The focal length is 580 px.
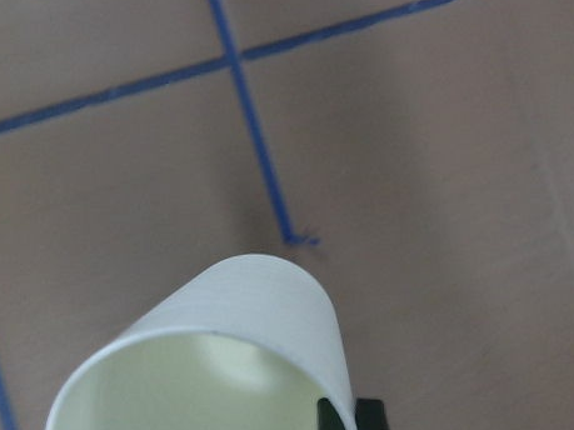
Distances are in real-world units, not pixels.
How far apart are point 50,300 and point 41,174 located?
0.093m

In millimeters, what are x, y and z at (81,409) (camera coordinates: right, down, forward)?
(-57, 54, 164)

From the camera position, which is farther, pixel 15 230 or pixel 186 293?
pixel 15 230

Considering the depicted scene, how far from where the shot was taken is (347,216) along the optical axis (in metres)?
0.462

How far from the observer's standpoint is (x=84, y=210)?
1.434 ft

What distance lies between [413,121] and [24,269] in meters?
0.320

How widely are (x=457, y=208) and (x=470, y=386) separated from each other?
14.7 cm

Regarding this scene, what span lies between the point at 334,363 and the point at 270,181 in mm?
303

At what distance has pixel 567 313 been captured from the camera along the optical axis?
0.481 m

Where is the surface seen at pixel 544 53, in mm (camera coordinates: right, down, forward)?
(224, -141, 496)

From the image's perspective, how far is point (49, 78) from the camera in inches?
17.33

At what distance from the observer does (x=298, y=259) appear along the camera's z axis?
1.491 ft

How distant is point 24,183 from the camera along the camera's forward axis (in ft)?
1.423

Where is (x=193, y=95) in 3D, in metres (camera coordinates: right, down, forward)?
(-0.072, -0.092, 0.451)

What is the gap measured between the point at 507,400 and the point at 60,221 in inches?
14.95

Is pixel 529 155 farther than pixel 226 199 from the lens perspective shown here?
Yes

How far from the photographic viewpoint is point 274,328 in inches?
5.90

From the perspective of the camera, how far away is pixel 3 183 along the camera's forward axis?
0.432 m

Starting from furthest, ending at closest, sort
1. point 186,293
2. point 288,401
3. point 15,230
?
point 15,230, point 288,401, point 186,293

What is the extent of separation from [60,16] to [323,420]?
40.1 centimetres

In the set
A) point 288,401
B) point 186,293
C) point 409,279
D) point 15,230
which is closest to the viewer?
point 186,293

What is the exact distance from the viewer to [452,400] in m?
0.463
